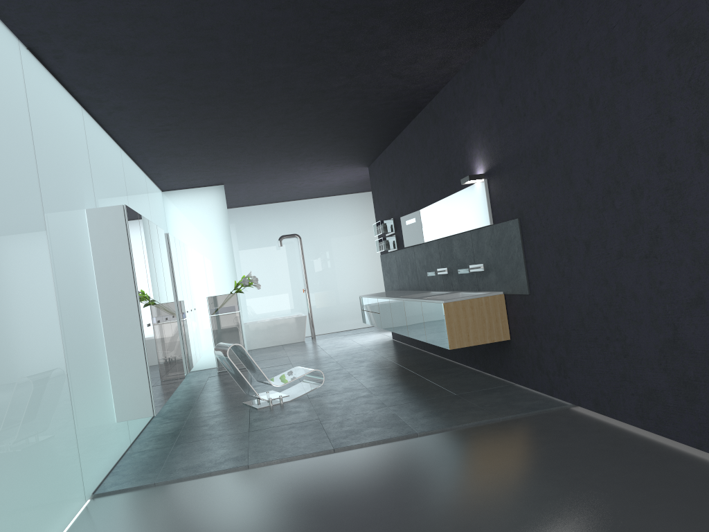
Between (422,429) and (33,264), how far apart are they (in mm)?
3565

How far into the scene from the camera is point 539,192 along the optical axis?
588 cm

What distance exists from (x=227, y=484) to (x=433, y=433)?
6.15 feet

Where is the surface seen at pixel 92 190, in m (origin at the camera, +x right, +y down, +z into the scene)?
(-2.87, -0.97, 6.71)

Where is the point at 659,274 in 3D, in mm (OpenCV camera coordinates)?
(2150, -33, 4327)

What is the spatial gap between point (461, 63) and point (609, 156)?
302cm

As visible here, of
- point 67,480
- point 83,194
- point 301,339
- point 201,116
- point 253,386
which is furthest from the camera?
point 301,339

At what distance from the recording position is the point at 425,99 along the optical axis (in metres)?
8.52

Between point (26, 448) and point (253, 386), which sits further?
point (253, 386)

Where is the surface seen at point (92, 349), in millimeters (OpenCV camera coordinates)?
(-2482, 663, 5813)

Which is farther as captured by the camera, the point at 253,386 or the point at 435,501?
the point at 253,386

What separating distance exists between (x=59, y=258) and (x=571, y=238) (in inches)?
174

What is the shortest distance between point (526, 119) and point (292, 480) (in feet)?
13.0

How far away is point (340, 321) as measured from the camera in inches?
673

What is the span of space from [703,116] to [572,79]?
152 centimetres

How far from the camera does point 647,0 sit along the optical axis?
4.06 metres

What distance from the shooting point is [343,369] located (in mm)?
10085

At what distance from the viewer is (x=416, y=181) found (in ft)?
32.5

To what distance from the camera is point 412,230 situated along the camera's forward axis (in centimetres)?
1027

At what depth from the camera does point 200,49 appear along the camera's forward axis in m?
5.69

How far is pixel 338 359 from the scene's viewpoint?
37.6ft

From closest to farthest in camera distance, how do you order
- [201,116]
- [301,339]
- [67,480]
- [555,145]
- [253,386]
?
1. [67,480]
2. [555,145]
3. [201,116]
4. [253,386]
5. [301,339]

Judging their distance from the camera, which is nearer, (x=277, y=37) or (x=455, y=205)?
(x=277, y=37)
